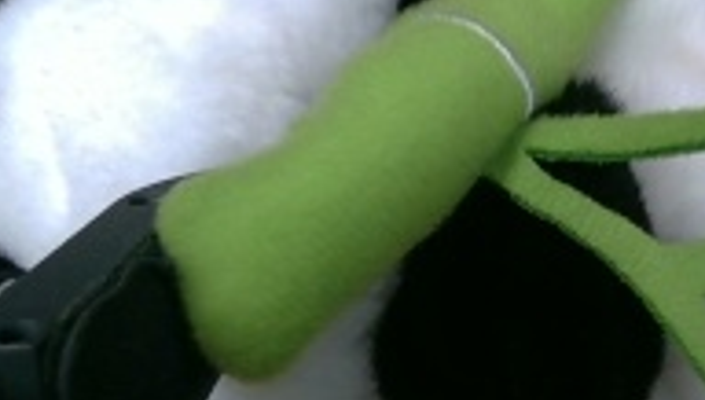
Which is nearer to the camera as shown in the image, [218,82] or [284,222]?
[284,222]

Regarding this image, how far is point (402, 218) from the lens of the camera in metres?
0.083

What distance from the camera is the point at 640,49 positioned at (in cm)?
10.6

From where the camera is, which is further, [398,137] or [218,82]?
[218,82]

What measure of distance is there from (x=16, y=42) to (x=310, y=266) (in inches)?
2.35

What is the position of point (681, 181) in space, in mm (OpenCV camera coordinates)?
(42, -2, 97)

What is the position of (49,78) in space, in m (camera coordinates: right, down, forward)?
(-0.038, -0.016, 0.110)

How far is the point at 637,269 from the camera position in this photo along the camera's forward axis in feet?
0.261

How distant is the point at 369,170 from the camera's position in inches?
3.18

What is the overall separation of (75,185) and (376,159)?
46 millimetres

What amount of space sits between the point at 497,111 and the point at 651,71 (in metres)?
0.032

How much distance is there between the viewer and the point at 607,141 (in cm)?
8.2

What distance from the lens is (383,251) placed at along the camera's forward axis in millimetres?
84

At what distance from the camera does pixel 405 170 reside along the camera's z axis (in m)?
0.081

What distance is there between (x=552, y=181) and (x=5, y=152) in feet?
0.238

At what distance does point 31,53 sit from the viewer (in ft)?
0.371

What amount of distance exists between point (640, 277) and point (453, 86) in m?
0.028

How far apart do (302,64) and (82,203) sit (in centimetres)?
3.3

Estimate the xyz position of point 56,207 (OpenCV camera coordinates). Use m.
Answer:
(-0.037, 0.001, 0.111)

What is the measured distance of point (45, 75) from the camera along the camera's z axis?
0.364 feet

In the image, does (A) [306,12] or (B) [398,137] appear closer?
(B) [398,137]
